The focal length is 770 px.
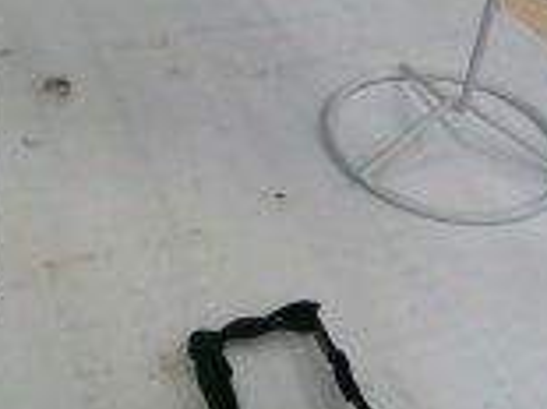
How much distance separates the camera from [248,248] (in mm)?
364

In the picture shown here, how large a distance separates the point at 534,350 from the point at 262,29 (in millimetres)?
281

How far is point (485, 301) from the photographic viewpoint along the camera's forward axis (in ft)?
1.165

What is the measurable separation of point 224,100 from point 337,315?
0.167 metres

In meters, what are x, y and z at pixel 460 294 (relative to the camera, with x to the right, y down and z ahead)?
(0.083, 0.039, 0.357)

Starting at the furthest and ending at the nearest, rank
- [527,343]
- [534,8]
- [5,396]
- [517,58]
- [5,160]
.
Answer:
[534,8]
[517,58]
[5,160]
[527,343]
[5,396]

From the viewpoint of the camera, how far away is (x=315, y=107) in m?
0.455

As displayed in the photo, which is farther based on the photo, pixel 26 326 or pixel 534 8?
pixel 534 8

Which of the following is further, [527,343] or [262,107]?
[262,107]

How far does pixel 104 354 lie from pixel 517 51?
1.173ft

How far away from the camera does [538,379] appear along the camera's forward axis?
32.7 centimetres

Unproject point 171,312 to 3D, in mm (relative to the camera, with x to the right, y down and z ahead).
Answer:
(-44, 45, 331)

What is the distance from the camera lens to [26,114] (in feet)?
1.395

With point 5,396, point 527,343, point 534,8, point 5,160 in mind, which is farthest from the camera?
point 534,8

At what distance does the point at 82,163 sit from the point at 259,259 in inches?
4.35

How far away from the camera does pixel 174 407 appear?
298 millimetres

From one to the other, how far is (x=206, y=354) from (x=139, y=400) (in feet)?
0.101

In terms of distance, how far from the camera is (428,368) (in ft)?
1.065

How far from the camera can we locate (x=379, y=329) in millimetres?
337

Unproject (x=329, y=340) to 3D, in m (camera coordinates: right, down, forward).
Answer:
(0.022, 0.053, 0.314)

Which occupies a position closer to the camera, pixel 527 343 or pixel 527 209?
pixel 527 343

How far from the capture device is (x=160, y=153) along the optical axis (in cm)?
41.0

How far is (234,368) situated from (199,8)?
30.3cm
